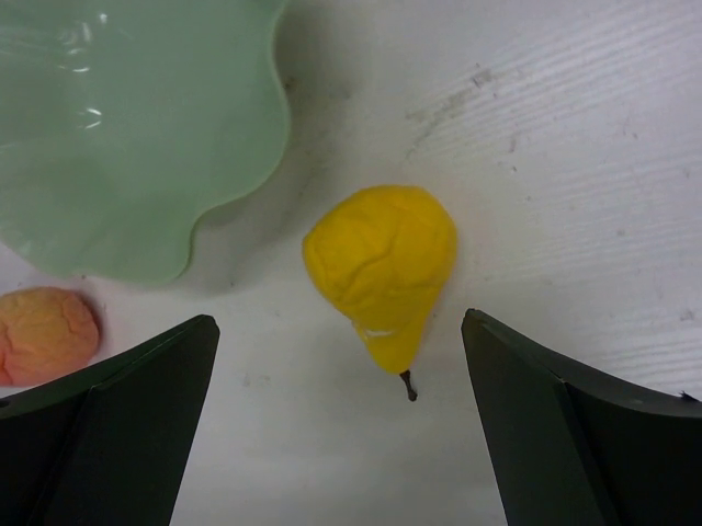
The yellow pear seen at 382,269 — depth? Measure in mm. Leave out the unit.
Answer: 166
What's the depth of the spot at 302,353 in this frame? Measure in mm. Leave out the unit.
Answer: 245
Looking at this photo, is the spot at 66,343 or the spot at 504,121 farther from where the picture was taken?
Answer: spot at 66,343
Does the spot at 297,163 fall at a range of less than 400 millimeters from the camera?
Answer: yes
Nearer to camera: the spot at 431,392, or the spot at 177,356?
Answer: spot at 177,356
